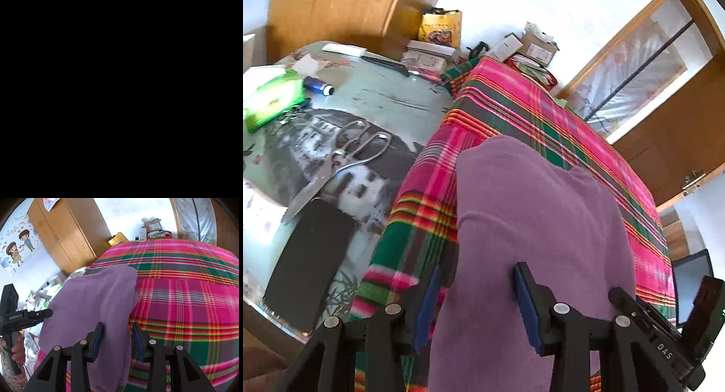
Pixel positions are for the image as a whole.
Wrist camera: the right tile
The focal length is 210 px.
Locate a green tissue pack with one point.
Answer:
(271, 100)

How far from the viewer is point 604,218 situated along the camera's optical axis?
21.3 cm

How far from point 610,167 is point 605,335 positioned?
0.48m

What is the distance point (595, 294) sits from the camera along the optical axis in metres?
0.16

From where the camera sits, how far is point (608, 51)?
0.92m

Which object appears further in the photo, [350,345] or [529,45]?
[529,45]

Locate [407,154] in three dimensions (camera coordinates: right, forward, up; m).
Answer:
(-0.124, 0.328, 0.069)

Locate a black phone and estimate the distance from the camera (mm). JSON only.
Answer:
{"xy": [308, 264], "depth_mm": 175}

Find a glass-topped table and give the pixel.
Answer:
(395, 93)

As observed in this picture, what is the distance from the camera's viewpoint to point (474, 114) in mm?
258

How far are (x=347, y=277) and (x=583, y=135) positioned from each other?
52.7 centimetres

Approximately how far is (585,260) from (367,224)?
9.96 inches

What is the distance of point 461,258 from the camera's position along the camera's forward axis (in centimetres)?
11.3

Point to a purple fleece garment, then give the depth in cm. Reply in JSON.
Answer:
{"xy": [533, 218], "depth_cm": 14.0}

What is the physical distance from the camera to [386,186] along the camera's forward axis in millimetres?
284

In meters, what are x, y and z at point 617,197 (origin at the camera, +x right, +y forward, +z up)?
(0.278, 0.383, 0.001)

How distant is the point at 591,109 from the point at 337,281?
193.3 centimetres

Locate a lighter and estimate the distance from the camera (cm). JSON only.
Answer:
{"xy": [319, 85], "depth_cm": 28.1}

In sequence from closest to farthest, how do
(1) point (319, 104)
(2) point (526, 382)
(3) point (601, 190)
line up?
1. (2) point (526, 382)
2. (3) point (601, 190)
3. (1) point (319, 104)

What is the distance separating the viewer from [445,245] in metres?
0.16

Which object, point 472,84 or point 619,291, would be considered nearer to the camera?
point 619,291

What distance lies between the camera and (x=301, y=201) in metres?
0.20
